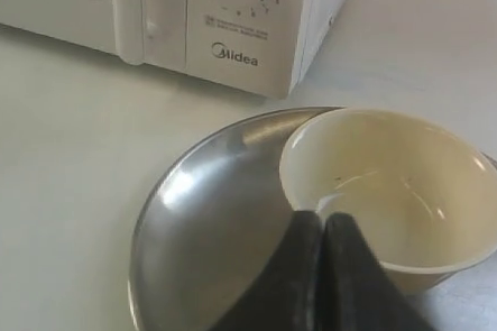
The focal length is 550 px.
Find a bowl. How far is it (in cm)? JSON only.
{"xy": [405, 186], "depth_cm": 36.2}
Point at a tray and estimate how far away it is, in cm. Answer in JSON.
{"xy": [212, 242], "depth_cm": 32.0}
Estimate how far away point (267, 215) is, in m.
0.346
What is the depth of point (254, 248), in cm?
32.3
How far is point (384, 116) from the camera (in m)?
0.364
